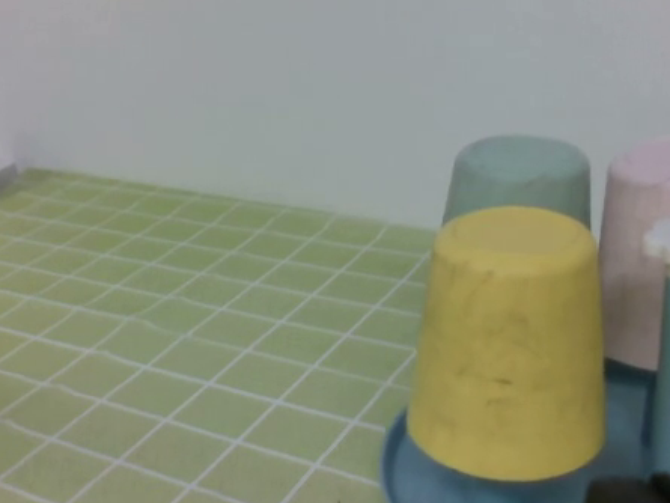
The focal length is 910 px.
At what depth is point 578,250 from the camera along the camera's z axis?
12.96 inches

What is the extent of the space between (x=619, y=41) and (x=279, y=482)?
1.141 ft

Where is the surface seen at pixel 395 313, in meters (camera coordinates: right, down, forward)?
(0.039, 0.041, 0.595)

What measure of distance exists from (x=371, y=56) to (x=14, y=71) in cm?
40.6

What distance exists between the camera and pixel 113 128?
0.860 metres

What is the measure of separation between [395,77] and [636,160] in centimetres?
31.4

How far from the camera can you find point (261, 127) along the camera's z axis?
2.514ft

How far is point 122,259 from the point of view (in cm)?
71.8

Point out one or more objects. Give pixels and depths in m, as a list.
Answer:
- mint-green cup (515, 184): 0.385 m
- yellow cup (511, 345): 0.329 m

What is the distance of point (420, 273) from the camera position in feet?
2.120

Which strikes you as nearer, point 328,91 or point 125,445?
point 125,445

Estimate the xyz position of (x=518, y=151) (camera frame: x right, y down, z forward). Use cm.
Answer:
(8.1, -4.4, 41.1)

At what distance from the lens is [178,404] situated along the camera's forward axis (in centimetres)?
51.7

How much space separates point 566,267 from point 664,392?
0.069 m

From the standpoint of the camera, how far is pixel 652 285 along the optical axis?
37.7cm

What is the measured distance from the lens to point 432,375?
35.1 centimetres

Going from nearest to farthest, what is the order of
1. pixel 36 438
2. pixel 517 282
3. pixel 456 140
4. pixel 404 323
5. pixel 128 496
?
pixel 517 282 → pixel 128 496 → pixel 36 438 → pixel 404 323 → pixel 456 140

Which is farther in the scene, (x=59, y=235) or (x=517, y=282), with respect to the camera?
(x=59, y=235)
